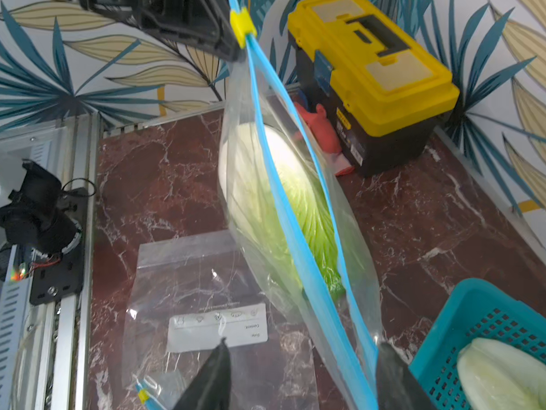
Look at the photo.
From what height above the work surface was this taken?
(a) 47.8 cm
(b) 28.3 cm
(a) 47.8 cm
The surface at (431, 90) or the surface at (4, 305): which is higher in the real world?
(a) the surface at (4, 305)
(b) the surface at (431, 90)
(b) the surface at (431, 90)
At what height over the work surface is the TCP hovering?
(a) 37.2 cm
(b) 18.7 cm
(a) 37.2 cm
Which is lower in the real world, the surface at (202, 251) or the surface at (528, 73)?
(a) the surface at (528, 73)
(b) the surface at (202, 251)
(b) the surface at (202, 251)
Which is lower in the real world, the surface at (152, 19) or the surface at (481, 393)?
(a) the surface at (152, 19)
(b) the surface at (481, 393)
(b) the surface at (481, 393)
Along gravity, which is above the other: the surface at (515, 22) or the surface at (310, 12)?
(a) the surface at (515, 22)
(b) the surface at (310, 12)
(a) the surface at (515, 22)
